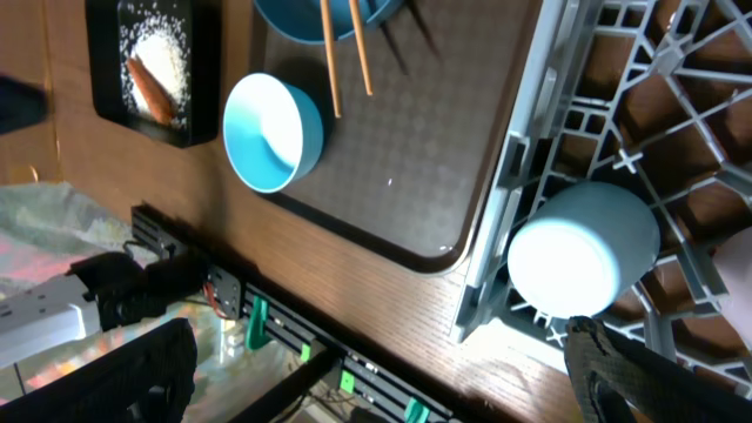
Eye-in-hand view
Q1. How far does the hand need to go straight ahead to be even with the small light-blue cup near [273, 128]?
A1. 36.5 centimetres.

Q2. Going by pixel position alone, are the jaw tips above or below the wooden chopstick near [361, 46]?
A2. Below.

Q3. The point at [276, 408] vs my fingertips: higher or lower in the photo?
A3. Lower.

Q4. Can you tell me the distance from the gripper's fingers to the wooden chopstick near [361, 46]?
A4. 25.2 centimetres.

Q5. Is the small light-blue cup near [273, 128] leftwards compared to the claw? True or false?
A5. True.

